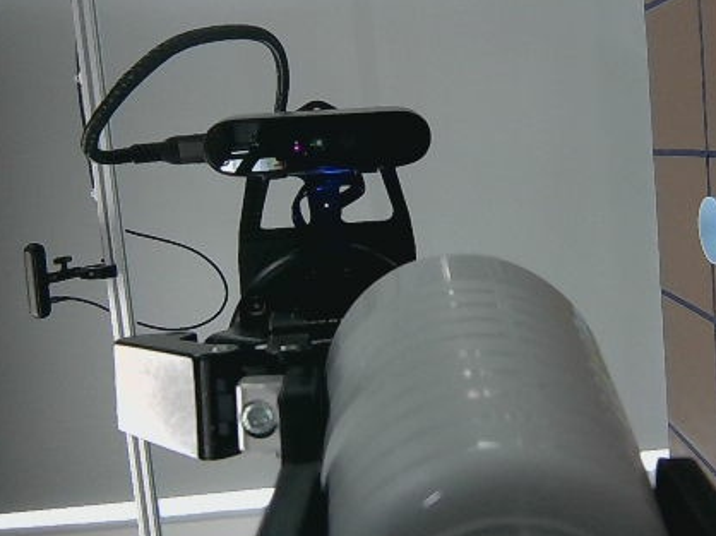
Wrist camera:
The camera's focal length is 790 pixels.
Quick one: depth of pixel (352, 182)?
around 11.8in

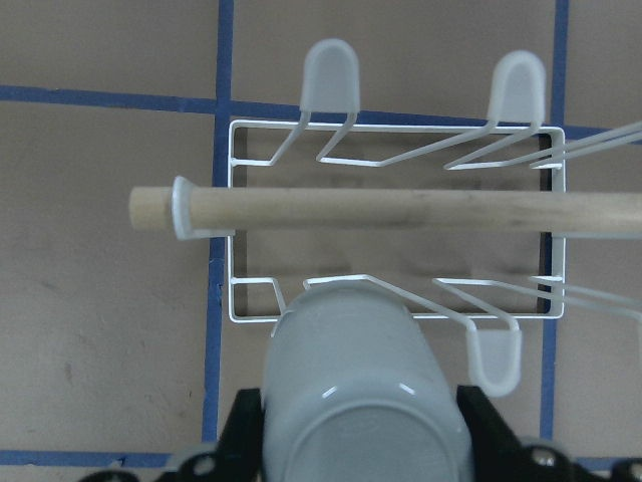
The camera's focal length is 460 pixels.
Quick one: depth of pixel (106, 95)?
around 11.9in

